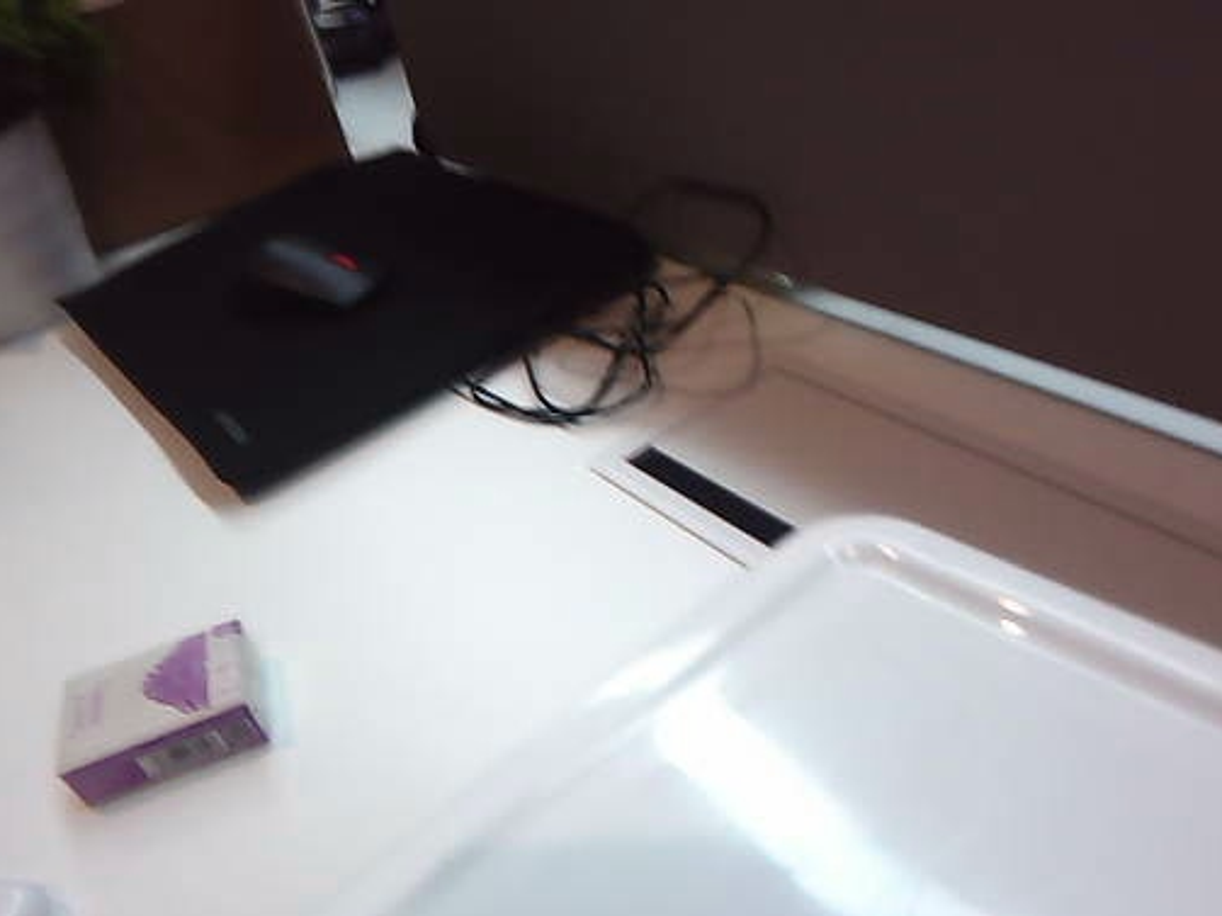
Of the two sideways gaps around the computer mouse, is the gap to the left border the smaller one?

Yes.

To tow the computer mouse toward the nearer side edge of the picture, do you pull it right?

No.

